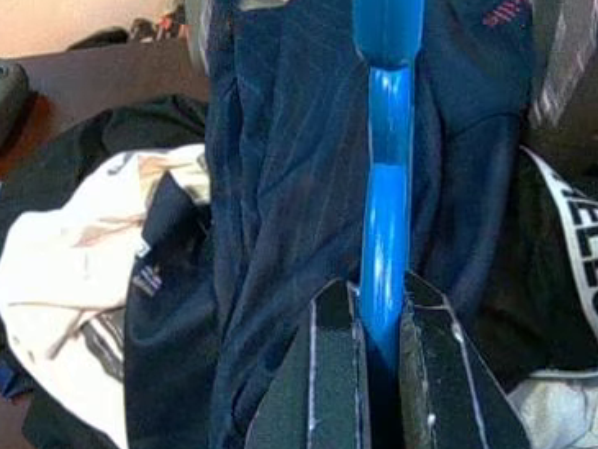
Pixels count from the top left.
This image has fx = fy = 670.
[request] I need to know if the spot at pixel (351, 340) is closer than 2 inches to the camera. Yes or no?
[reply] No
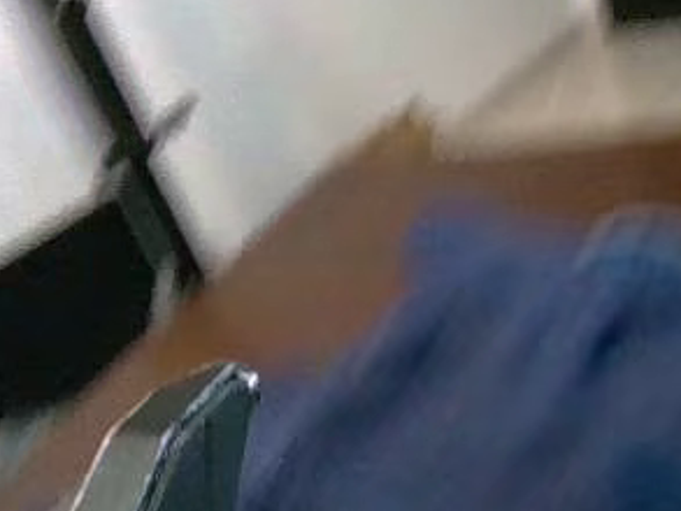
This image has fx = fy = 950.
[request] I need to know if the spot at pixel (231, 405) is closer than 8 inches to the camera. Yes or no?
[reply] Yes
